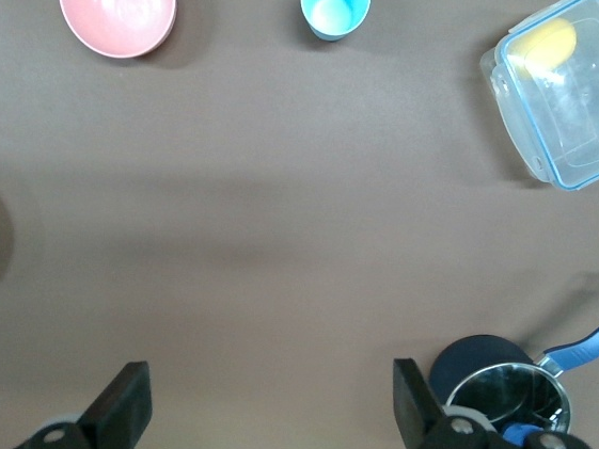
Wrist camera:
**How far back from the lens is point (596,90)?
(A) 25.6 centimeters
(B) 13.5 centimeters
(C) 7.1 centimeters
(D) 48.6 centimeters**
(D) 48.6 centimeters

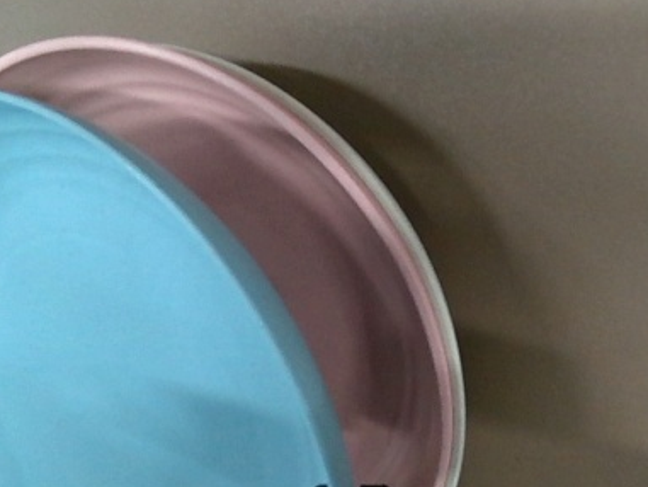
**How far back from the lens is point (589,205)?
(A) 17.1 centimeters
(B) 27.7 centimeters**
(A) 17.1 centimeters

